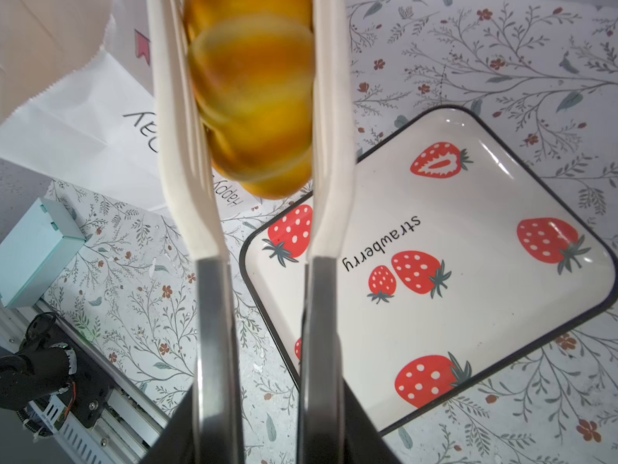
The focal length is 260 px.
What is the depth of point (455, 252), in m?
0.309
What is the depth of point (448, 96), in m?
0.350
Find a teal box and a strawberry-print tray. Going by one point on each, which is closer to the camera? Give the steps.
Teal box: pixel (34, 249), depth ≈ 44.0 cm
Strawberry-print tray: pixel (465, 322), depth ≈ 29.3 cm
Depths: 29.3 < 44.0
Answer: strawberry-print tray
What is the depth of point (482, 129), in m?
0.315
